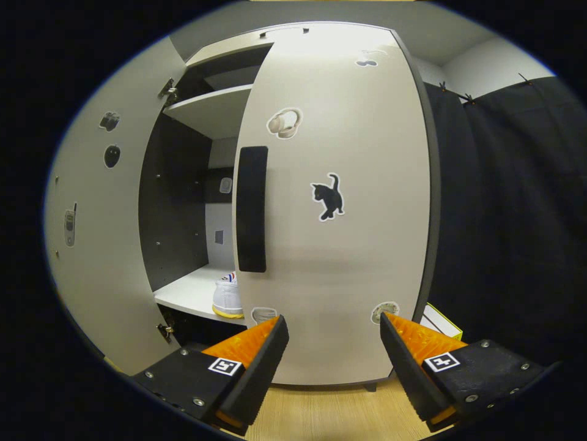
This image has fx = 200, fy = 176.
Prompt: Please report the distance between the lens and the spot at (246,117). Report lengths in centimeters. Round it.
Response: 21

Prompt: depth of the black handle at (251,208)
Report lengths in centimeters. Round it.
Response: 18

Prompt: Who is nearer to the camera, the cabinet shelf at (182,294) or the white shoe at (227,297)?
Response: white shoe

